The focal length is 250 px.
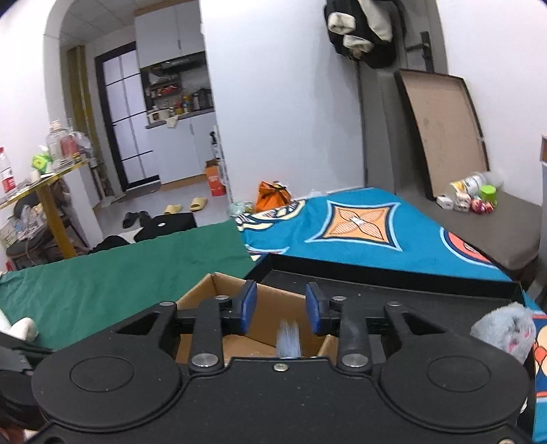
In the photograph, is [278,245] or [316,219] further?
[316,219]

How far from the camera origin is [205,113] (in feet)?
7.599

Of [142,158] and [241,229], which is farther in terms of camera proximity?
[142,158]

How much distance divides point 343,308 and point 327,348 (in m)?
0.092

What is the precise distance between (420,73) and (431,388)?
35.22 inches

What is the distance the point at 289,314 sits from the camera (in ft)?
0.790

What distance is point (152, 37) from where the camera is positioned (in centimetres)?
189.4

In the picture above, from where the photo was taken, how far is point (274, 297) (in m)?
0.242

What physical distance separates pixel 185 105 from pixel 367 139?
203.8 cm

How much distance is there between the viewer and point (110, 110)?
2.414 meters

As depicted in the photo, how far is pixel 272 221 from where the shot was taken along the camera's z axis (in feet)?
1.942

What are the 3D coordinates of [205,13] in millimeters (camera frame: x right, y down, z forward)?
(-434, -1210, 1036)

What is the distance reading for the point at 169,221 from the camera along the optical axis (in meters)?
1.257

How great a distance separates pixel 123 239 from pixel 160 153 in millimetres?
1513

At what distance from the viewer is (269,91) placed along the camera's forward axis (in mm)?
1336

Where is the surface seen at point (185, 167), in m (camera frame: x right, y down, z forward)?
(-1.016, -0.605, 2.513)

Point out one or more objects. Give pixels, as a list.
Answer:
- box (198, 297)

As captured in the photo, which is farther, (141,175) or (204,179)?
(141,175)
